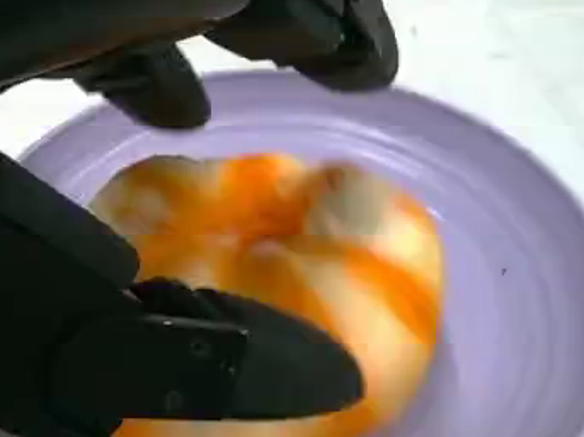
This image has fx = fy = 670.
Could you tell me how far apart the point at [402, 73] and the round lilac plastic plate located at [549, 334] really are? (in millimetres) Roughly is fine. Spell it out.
One hundred seventy-four millimetres

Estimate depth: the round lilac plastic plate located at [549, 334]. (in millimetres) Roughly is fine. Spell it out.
Two hundred six millimetres

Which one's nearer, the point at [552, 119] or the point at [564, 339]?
The point at [564, 339]

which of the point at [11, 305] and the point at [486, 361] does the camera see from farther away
The point at [486, 361]

